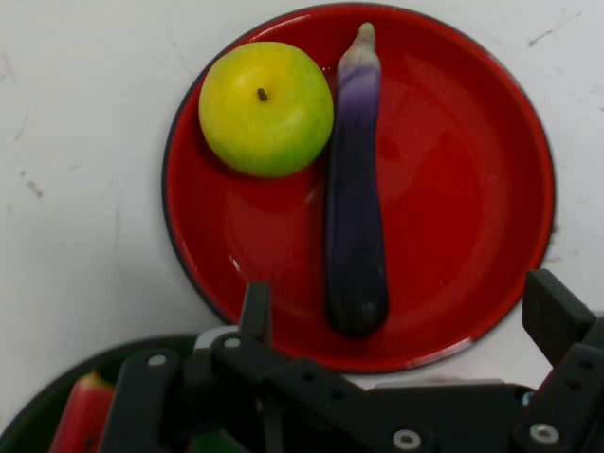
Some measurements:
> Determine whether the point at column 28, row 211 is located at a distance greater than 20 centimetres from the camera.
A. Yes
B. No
A
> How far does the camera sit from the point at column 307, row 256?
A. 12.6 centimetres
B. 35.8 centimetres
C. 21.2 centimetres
B
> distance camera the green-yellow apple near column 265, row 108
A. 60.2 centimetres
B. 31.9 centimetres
B
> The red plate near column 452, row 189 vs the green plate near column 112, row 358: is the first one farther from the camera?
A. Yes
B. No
A
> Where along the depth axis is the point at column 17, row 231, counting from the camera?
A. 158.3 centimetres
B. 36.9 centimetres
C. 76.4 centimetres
B
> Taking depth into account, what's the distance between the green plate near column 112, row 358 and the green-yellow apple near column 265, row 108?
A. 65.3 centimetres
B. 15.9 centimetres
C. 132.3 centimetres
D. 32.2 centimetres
B
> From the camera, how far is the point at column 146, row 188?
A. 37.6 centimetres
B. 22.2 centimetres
A
